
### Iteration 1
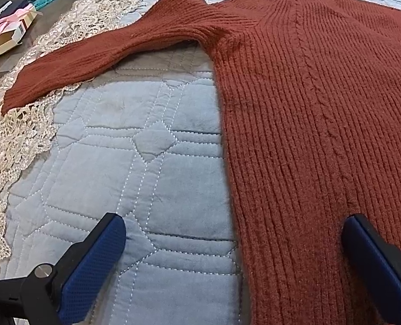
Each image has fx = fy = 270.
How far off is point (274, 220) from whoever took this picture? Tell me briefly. The depth is 0.113 m.
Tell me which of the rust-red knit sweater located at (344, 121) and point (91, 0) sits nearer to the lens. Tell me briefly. The rust-red knit sweater located at (344, 121) is nearer the lens.

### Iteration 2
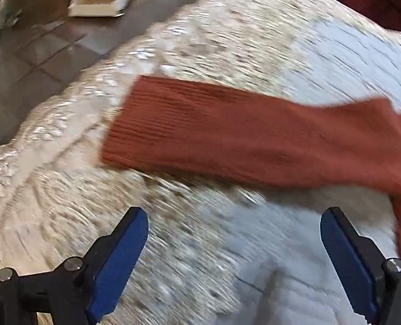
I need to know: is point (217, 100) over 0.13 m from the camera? Yes
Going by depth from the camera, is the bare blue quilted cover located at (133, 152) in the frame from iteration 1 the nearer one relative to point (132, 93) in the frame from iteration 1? Yes
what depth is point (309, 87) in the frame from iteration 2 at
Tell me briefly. 0.209 m or so.
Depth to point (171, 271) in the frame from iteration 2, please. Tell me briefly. Approximately 0.114 m.
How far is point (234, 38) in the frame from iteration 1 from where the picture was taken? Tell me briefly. It's 0.179 m away.
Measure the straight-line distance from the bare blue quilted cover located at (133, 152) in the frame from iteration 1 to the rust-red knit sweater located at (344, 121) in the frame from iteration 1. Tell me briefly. Straight line: 0.125 m.
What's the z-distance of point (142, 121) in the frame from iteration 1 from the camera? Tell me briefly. Around 0.163 m.
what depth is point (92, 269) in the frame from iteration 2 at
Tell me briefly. Somewhere near 0.072 m.
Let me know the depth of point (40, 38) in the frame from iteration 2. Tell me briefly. Looks like 0.206 m.
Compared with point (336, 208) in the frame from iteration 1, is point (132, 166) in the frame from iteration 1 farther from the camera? Yes
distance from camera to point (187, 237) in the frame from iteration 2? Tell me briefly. Somewhere near 0.124 m.
